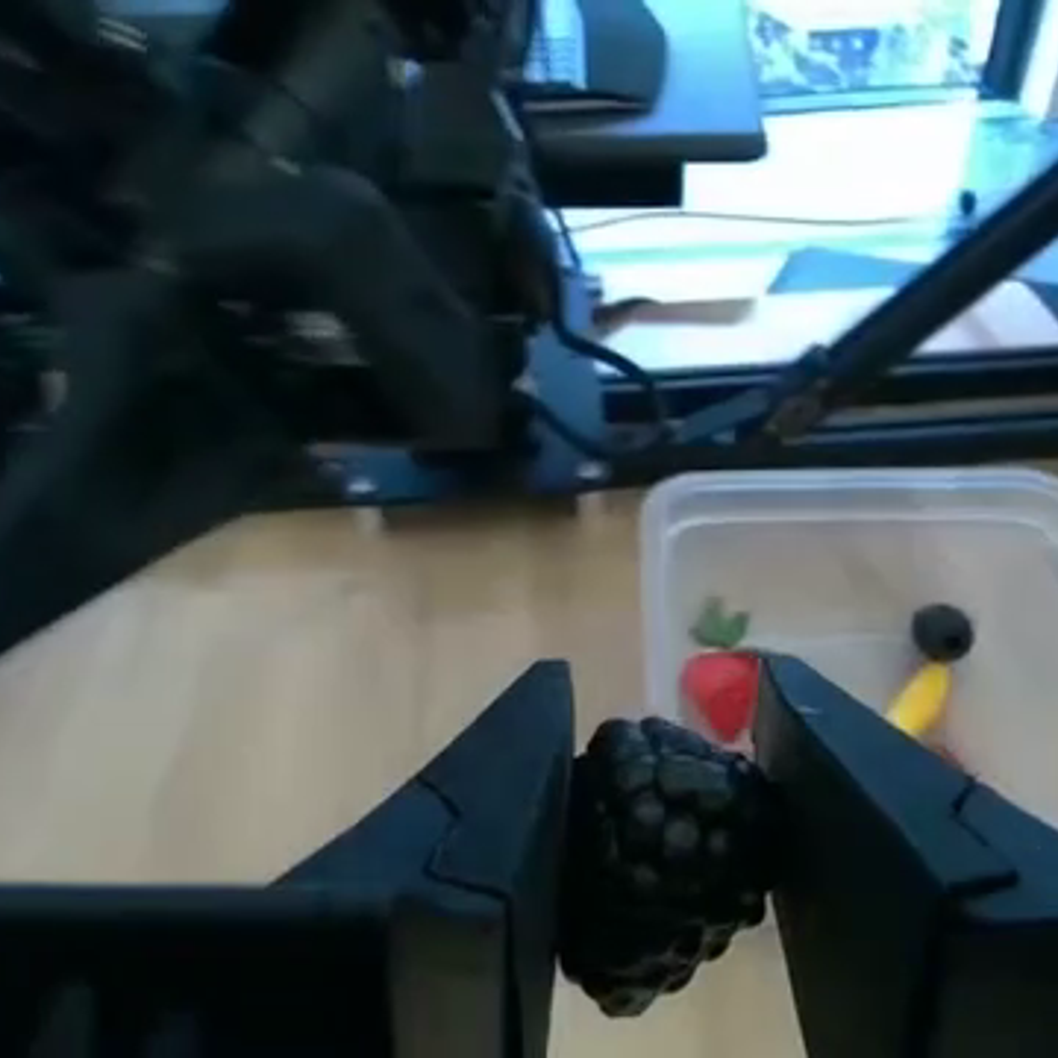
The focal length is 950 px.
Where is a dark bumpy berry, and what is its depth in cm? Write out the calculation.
Location: (671, 797)
Endpoints: (656, 995), (680, 726)
Size in the image = sqrt((680 - 656)^2 + (995 - 726)^2) = 270 px
True size: about 2.6 cm
Depth = focal length * true size / size in the image = 950 * 2.6 / 270 = 9.1 cm
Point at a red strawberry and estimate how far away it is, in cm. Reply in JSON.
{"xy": [724, 671], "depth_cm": 34.4}
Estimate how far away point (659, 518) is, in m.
0.350
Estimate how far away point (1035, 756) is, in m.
0.347
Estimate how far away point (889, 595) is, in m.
0.408
